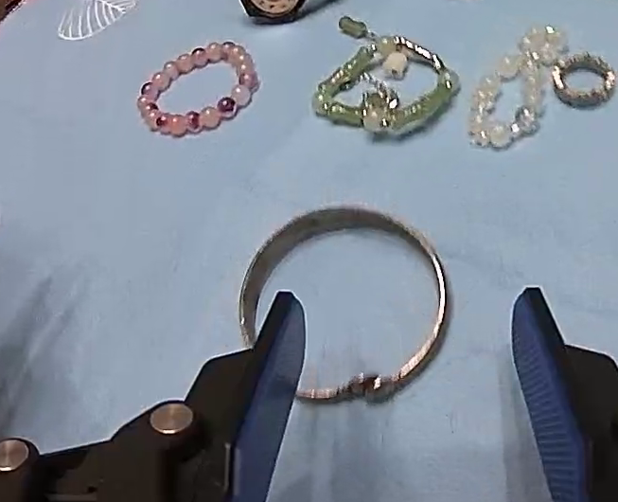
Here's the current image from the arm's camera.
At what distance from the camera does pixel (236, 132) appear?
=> Approx. 0.223 metres
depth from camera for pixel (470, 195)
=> Approx. 0.172 metres
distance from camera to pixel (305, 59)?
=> Approx. 0.235 metres
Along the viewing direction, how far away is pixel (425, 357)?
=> Approx. 0.149 metres
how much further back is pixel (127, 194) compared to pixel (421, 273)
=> Approx. 0.061 metres
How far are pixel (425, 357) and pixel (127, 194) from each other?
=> Approx. 0.137 metres
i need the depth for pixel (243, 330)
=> Approx. 0.170 metres
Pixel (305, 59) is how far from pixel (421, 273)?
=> Approx. 0.117 metres
